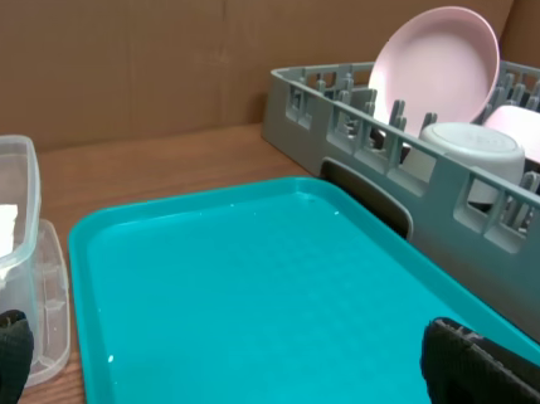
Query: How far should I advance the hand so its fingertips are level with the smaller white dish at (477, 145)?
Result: Approx. 31.8 centimeters
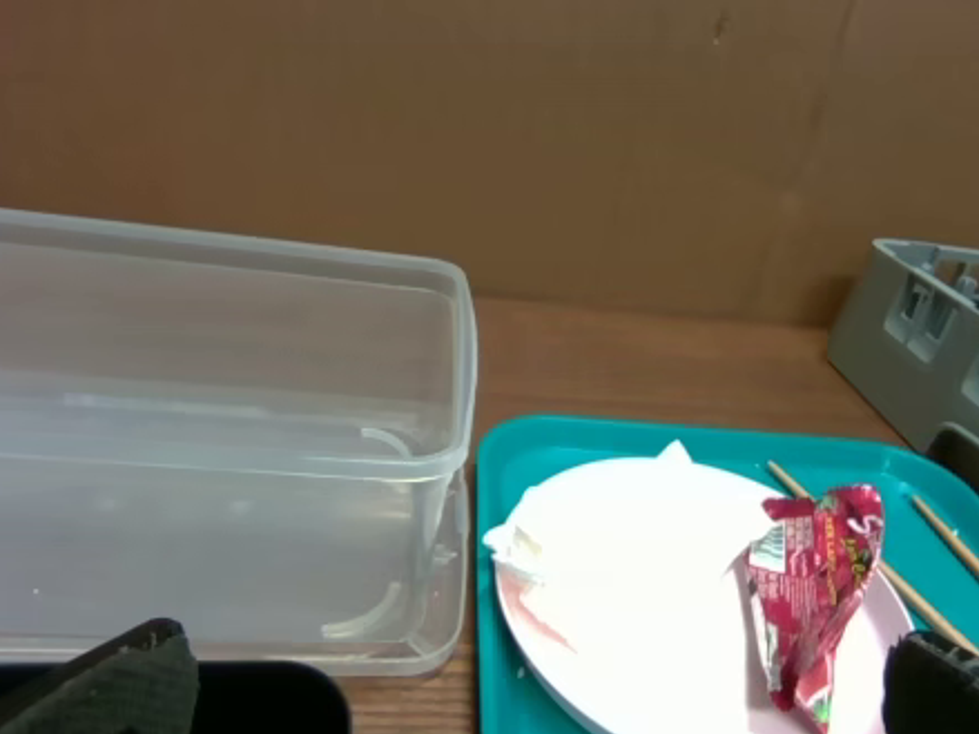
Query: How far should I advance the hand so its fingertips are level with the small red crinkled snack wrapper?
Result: Approx. 20.0 centimeters
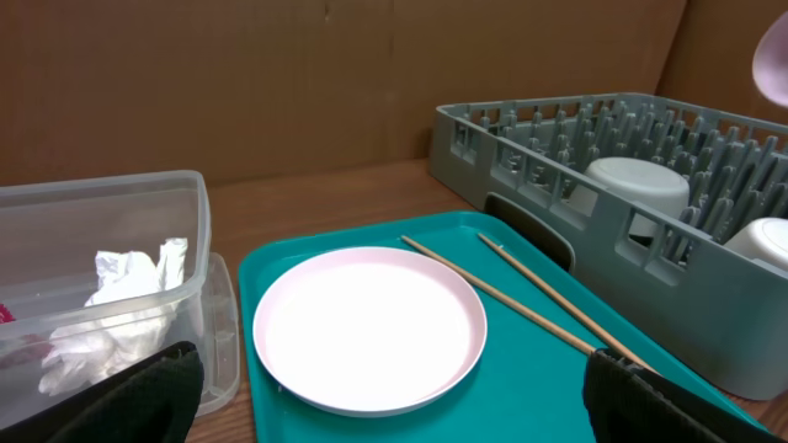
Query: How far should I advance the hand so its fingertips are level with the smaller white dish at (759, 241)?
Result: Approx. 18.3 centimeters
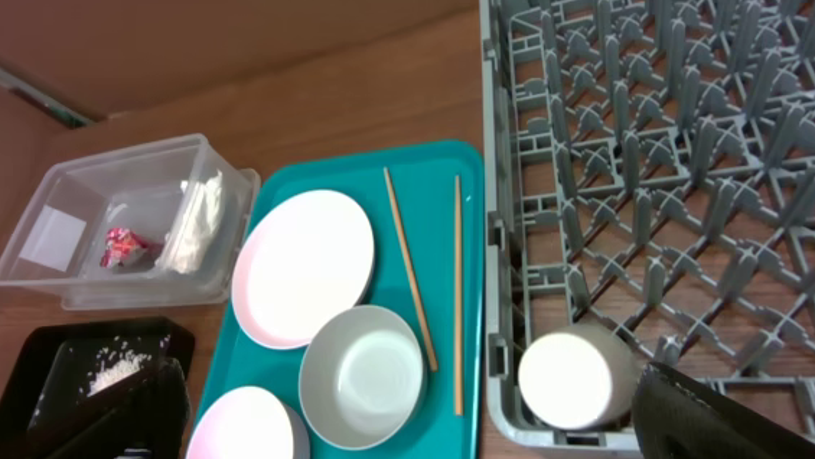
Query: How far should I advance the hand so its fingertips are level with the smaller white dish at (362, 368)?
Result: Approx. 27.6 centimeters
